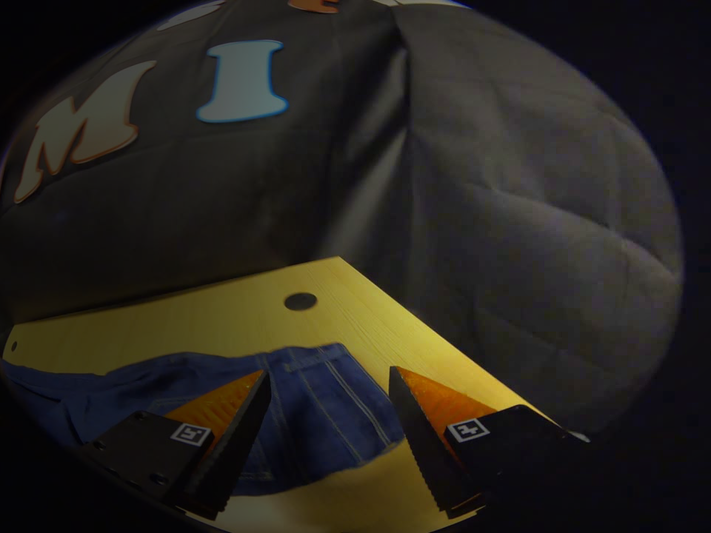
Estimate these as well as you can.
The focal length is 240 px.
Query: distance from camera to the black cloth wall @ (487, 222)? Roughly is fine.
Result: About 566 millimeters.
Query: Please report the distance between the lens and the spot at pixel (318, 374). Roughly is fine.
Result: About 209 millimeters.
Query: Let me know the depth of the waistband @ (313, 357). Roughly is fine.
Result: About 227 millimeters.
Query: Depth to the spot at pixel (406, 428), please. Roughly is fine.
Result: About 96 millimeters.
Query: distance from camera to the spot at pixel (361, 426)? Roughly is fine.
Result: About 153 millimeters.
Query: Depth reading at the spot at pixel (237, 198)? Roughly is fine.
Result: About 387 millimeters.
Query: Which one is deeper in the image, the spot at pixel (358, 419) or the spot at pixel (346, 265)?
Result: The spot at pixel (346, 265).
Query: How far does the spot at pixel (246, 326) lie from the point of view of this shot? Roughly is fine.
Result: About 295 millimeters.
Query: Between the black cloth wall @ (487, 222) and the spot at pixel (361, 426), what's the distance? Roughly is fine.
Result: About 615 millimeters.
